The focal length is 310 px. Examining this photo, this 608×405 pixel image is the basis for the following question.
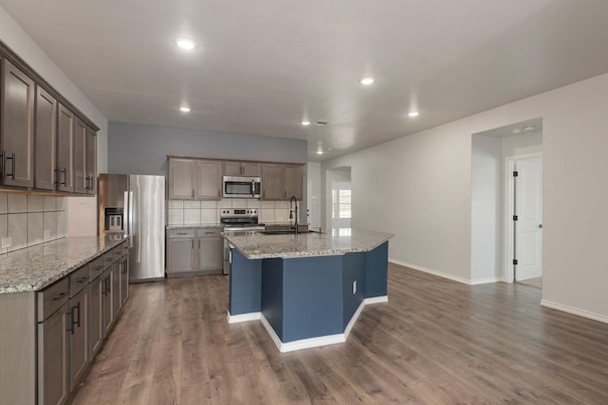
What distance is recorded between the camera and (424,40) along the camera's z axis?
107 inches

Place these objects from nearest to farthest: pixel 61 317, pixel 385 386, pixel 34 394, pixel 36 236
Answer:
pixel 34 394 < pixel 61 317 < pixel 385 386 < pixel 36 236

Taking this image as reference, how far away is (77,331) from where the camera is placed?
2052 millimetres

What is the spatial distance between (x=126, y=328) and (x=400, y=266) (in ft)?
16.6

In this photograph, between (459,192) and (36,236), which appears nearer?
(36,236)

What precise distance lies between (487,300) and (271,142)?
4639 millimetres

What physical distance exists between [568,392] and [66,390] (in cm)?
332

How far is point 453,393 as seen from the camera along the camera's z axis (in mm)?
2192

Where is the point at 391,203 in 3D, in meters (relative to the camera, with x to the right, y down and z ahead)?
(1.93, 0.03, 7.01)

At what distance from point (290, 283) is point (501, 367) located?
6.03ft

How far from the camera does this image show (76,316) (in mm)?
2030

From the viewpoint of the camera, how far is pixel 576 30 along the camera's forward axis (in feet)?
8.62

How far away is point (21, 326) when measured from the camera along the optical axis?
1522 millimetres

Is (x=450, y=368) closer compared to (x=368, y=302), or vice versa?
(x=450, y=368)

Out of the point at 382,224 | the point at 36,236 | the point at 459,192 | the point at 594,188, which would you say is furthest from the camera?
the point at 382,224

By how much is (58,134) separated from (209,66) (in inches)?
58.8

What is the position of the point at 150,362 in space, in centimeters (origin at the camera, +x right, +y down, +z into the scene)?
(-127, 133, 257)

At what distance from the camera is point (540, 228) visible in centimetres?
561

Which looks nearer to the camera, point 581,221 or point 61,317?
point 61,317

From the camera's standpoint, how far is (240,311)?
350 centimetres

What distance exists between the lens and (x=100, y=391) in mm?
2156

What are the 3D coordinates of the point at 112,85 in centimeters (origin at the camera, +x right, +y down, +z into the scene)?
(-229, -139, 374)

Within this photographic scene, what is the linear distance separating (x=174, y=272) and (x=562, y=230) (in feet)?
18.7
